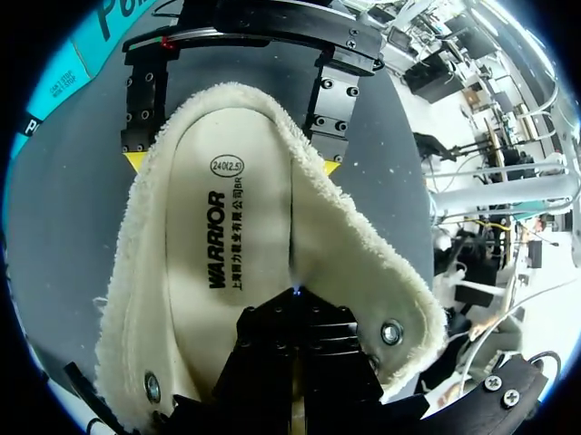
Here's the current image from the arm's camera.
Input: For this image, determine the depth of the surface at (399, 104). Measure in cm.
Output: The surface at (399, 104) has a depth from the camera of 18.6 centimeters.
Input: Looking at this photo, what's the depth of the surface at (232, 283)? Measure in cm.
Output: The distance between the lens and the surface at (232, 283) is 9.6 centimeters.
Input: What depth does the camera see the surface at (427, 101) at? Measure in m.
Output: The surface at (427, 101) sits 1.488 meters from the camera.
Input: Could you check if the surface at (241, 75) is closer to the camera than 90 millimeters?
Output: no
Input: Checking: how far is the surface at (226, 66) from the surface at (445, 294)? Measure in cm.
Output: The surface at (226, 66) and the surface at (445, 294) sit about 221.2 centimeters from each other.
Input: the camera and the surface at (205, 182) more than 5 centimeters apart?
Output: yes
